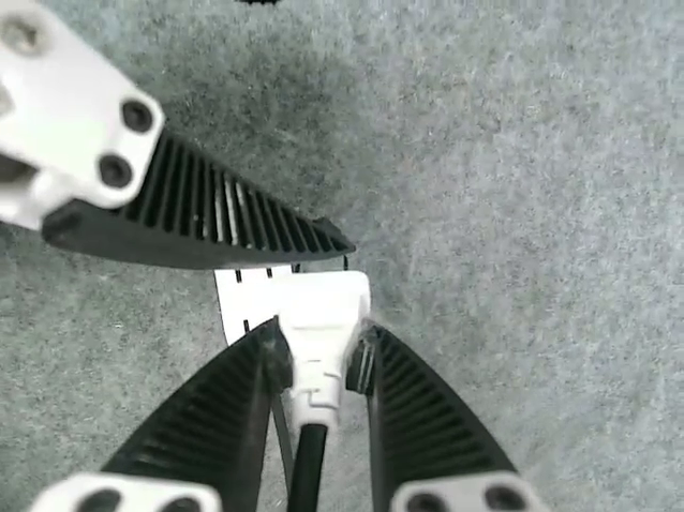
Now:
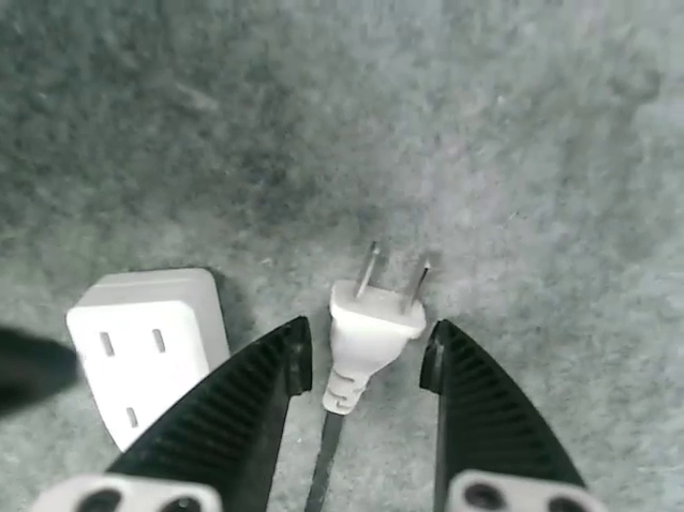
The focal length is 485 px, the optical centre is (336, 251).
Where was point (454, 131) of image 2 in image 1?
[402, 148]
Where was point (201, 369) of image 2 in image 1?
[281, 285]
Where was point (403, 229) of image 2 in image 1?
[382, 204]
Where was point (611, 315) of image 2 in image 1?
[499, 250]
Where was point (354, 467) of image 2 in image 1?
hidden
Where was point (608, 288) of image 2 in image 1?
[493, 233]
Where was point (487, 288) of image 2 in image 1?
[430, 238]
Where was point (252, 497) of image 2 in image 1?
on the gripper
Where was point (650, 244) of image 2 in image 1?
[509, 205]
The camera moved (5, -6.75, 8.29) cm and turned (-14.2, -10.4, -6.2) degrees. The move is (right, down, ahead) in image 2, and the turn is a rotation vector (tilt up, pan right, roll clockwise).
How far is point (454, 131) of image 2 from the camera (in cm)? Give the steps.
Match in image 1: (402, 148)
Lens distortion: small
Without the rotation = (402, 148) rotated by (14.2, 10.4, 6.2) degrees = (525, 18)
Disparity in y = 18 - 131 = -113 px
Pixels from centre = 18 - 251 = -233 px
Depth = (focal length * move down - pixels from centre * move ahead) / disparity = (485 * (-6.75) - (-233) * 8.29) / (-113) = (-3273.75 - (-1931.57)) / (-113) = -1342.18 / (-113) = 11.9 cm
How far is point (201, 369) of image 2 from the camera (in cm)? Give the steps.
Match in image 1: (281, 285)
Lens distortion: small
Without the rotation = (281, 285) rotated by (14.2, 10.4, 6.2) degrees = (373, 162)
Disparity in y = 162 - 369 = -207 px
Pixels from centre = 162 - 251 = -89 px
Depth = (focal length * move down - pixels from centre * move ahead) / disparity = (485 * (-6.75) - (-89) * 8.29) / (-207) = (-3273.75 - (-737.81)) / (-207) = -2535.94 / (-207) = 12.3 cm
